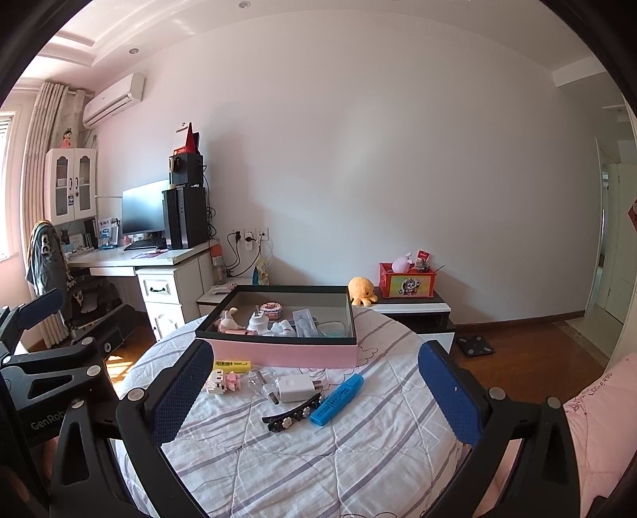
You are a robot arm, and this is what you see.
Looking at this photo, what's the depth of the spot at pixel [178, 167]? around 1.21 meters
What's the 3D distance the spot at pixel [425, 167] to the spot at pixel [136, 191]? around 2.03 meters
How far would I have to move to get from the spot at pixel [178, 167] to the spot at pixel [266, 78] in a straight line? around 0.85 meters
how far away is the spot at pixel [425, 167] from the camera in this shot around 1.36 meters
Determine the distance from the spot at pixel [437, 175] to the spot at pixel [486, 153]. around 0.48 meters
